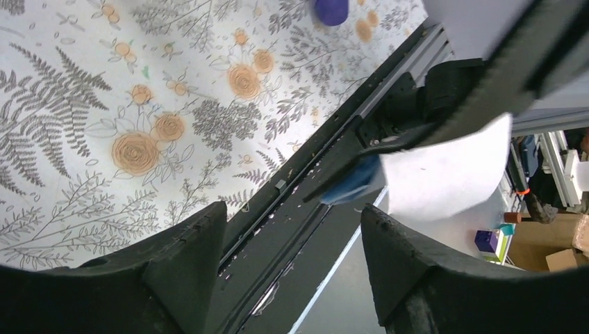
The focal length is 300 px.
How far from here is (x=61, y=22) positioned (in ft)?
0.830

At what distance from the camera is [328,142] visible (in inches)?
17.11

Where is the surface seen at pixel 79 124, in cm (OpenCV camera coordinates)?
(-18.7, -4.0, 25.5)

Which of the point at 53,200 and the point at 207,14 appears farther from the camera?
the point at 207,14

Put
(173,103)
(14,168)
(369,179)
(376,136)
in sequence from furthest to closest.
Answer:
(376,136)
(173,103)
(14,168)
(369,179)

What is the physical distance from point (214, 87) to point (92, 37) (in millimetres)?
118

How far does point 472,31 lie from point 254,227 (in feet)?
2.097

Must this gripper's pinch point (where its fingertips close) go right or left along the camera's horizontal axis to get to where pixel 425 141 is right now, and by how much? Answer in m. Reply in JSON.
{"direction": "right", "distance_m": 0.046}

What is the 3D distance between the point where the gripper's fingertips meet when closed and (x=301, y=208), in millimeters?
243

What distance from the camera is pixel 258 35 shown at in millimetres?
373

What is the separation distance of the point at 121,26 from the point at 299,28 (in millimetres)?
225

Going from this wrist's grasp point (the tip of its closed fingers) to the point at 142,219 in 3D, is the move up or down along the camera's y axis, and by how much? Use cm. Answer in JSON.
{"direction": "down", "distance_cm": 2.7}

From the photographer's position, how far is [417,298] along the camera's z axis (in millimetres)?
78

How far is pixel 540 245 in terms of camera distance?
8.345 ft

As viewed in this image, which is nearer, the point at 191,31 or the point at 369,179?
the point at 369,179

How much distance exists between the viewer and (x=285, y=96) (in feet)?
1.283

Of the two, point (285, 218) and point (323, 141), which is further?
point (323, 141)

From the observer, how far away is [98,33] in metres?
0.269

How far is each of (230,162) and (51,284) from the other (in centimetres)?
29.5

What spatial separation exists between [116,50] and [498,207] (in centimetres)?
87.9

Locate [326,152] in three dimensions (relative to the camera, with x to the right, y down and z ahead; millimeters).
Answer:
(43, -26, 424)

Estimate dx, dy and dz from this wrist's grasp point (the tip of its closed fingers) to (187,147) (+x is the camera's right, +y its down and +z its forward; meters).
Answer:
(-0.110, -0.043, 0.159)

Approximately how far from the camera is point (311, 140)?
0.416 metres

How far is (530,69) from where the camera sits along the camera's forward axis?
10.1 cm

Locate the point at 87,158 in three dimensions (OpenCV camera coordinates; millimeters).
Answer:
(-181, -10, 257)

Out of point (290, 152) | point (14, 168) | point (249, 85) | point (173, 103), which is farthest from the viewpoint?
point (290, 152)

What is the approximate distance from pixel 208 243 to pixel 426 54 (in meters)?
0.645
